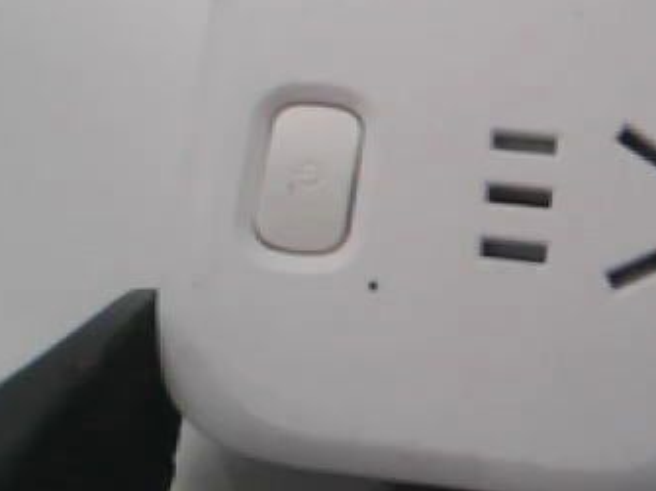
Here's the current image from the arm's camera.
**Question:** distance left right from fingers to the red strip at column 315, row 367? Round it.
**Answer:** I can't find the red strip in this picture.

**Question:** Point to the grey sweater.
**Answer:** This photo doesn't show any grey sweater.

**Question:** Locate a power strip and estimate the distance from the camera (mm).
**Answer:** column 478, row 100, 112 mm

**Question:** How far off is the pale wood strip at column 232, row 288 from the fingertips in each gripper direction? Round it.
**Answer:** The camera can't see the pale wood strip from here.

